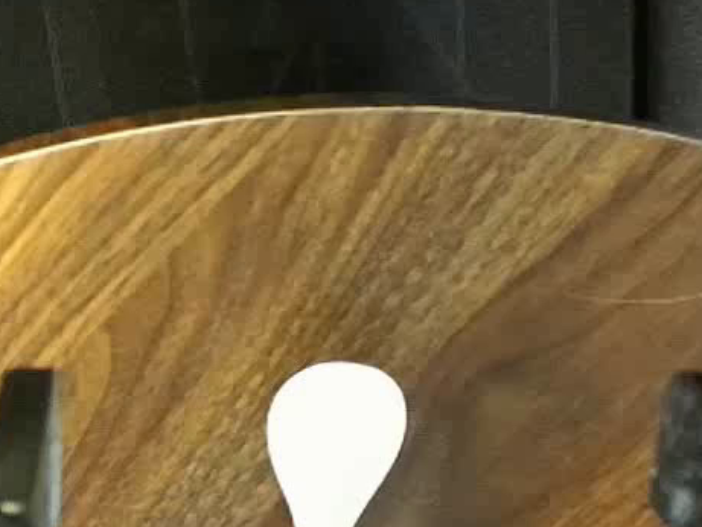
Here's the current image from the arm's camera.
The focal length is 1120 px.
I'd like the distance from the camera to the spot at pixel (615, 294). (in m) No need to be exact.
Somewhere near 0.33 m.

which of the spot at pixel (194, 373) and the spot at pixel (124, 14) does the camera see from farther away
The spot at pixel (124, 14) sits farther back.

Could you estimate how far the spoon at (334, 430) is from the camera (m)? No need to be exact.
Estimated at 0.32 m.

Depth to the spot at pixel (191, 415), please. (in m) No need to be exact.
Looks like 0.32 m.

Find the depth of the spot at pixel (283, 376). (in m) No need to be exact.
0.32 m or so.

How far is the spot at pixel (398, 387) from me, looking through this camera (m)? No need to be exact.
I'd say 0.32 m.

